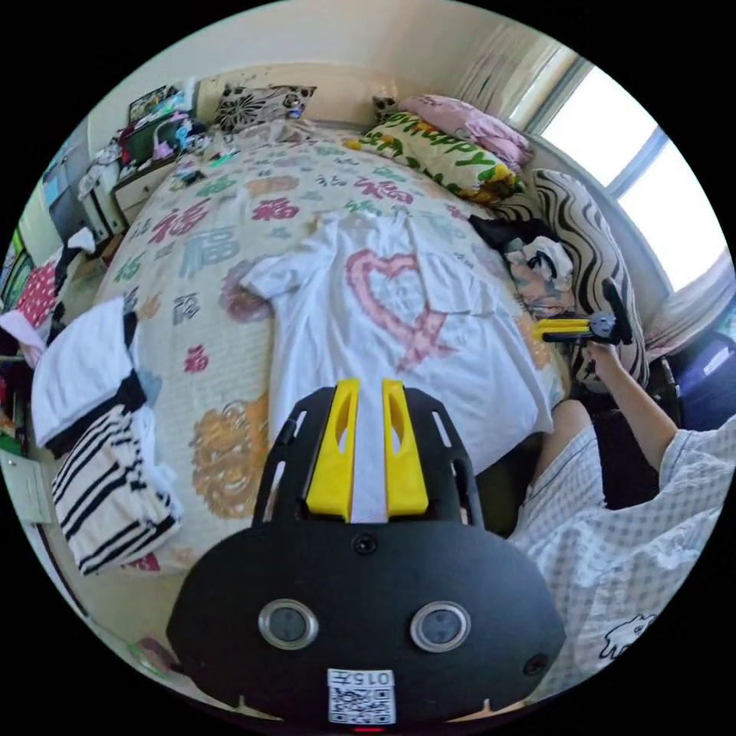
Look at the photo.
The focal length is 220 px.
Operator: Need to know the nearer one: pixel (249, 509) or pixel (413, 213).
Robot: Comparing pixel (249, 509) and pixel (413, 213), the smaller distance from the camera belongs to pixel (249, 509).
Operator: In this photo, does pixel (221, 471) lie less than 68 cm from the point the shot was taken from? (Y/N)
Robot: Y
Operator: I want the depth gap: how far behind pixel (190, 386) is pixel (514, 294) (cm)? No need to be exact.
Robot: In this image, pixel (514, 294) is behind pixel (190, 386) by roughly 39 cm.
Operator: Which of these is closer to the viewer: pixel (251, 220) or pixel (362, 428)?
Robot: When pixel (251, 220) and pixel (362, 428) are compared by distance to the camera, the closer is pixel (362, 428).
